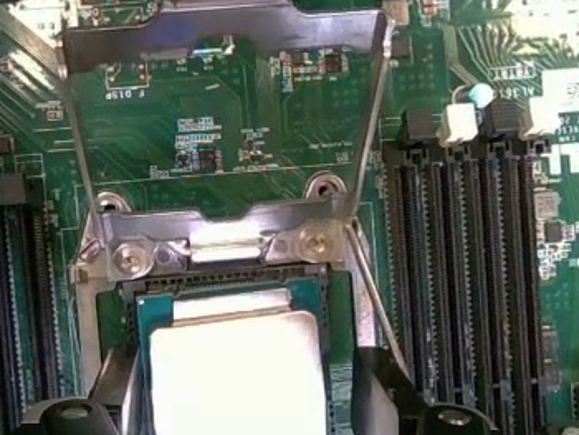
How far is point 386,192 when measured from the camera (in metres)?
0.17

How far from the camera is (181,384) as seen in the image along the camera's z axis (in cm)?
16.1

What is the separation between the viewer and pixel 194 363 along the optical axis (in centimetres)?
16.1

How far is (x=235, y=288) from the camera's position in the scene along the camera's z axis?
0.16 metres

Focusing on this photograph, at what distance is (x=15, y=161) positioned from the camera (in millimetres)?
158

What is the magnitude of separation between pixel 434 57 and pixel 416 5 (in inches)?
0.56

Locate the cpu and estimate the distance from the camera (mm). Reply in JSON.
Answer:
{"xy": [239, 402], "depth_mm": 164}

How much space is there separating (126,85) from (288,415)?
9.3cm

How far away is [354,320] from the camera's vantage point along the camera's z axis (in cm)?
17.4

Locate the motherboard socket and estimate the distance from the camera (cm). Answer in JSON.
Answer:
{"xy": [138, 250], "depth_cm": 16.0}

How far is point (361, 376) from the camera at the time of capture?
146 millimetres

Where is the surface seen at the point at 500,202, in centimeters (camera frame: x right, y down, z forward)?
(5.4, -0.4, 17.8)

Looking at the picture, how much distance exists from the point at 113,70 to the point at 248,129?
0.04 meters

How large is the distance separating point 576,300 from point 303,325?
0.250 ft

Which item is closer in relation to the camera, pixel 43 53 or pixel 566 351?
pixel 43 53

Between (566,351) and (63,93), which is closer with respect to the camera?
(63,93)

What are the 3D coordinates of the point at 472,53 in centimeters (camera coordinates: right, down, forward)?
(4.8, -4.3, 17.7)

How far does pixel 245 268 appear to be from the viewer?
0.539 ft
